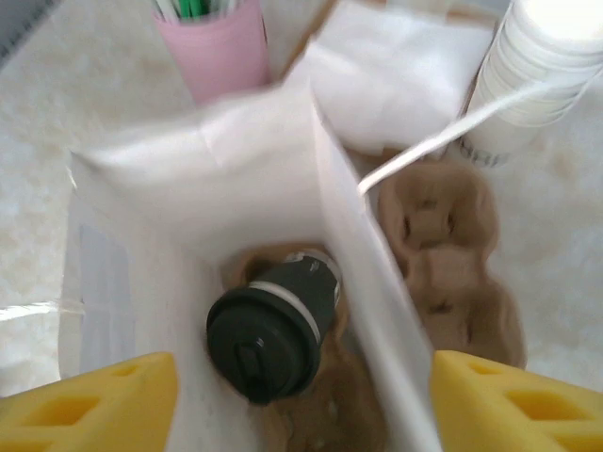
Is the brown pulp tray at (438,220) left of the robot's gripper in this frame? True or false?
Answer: False
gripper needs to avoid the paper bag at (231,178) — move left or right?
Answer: Right
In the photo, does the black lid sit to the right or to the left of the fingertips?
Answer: Left
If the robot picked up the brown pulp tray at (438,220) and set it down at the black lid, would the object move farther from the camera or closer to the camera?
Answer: Closer
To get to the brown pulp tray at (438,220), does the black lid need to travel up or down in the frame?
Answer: Up
